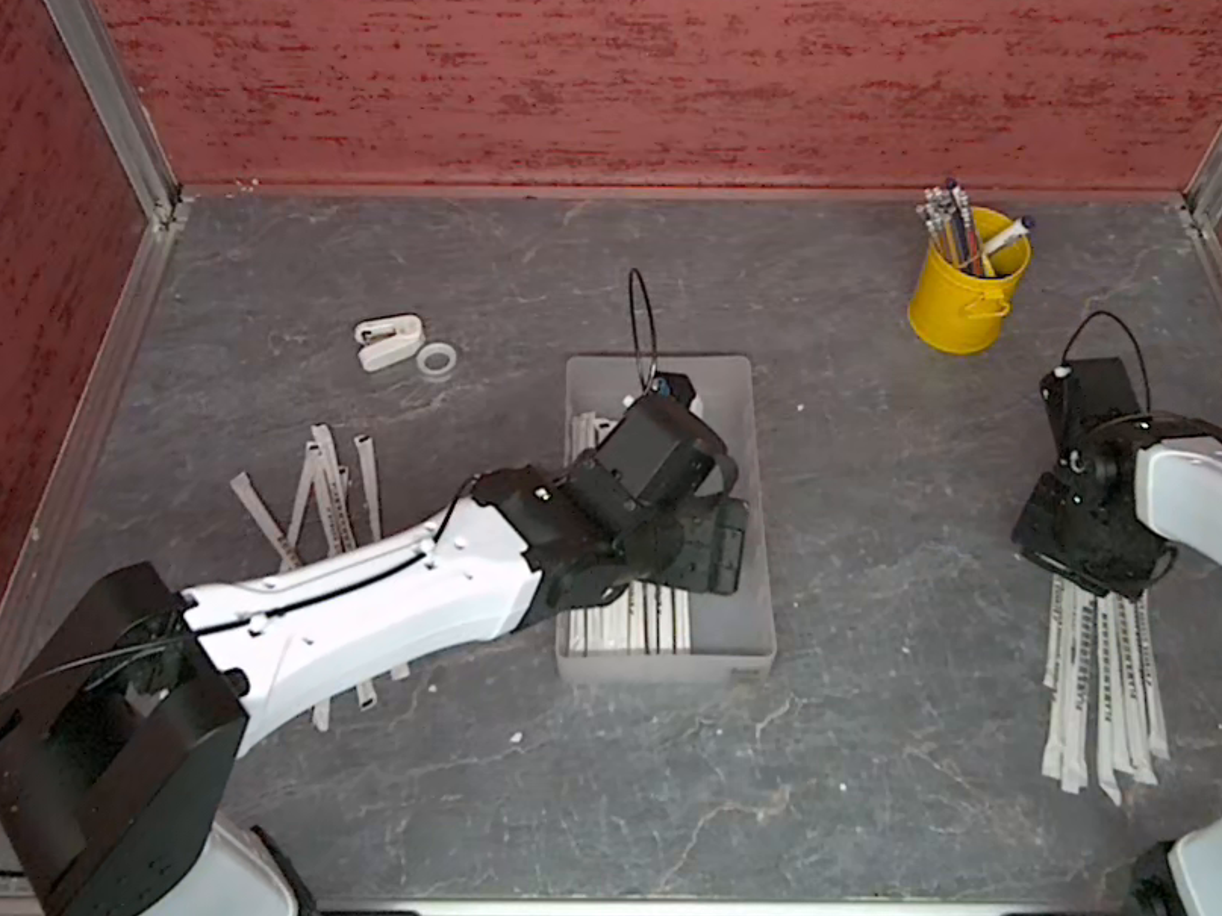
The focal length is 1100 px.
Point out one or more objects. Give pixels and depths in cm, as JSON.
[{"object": "pens in yellow cup", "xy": [945, 206], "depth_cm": 97.6}, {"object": "yellow pen holder cup", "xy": [959, 311], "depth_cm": 104.5}]
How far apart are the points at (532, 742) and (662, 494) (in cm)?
31.4
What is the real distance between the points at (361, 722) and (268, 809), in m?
0.087
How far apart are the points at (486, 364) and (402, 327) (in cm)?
9.1
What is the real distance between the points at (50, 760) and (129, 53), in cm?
84.5
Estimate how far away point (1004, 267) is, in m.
1.053
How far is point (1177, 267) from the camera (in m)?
1.190
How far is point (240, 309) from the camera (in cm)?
113.1
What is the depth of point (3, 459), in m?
0.980
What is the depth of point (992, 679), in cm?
89.2
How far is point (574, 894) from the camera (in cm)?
79.2
